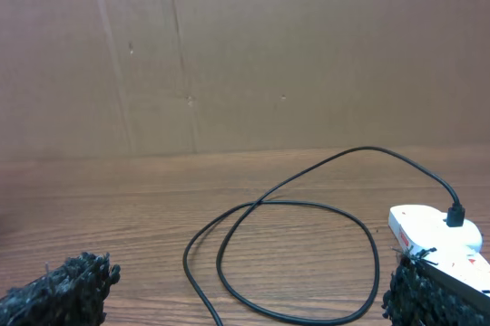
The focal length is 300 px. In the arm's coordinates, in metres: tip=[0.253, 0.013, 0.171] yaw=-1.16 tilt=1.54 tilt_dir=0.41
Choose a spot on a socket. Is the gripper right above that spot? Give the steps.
Socket: pixel (438, 240)
Going straight down, the gripper lands: below the picture
Offset right in the picture ≈ 0.168 m
Offset up in the picture ≈ 0.150 m
Picture right, in the arm's axes = (cos(yaw), sin(yaw)) = (cos(-1.16), sin(-1.16)) = (0.399, -0.917)
Picture up, in the arm's axes = (-sin(yaw), cos(yaw)) = (0.917, 0.399)
Move = offset right · picture right + offset up · picture up = 0.168 · (0.399, -0.917) + 0.150 · (0.917, 0.399) = (0.205, -0.094) m
New position = tip + move = (0.253, 0.013) + (0.205, -0.094) = (0.458, -0.081) m
Distance to move = √(0.205² + (-0.094)²) = 0.226 m
Lined up (within 0.02 m)? 0.226 ≥ 0.02, so no
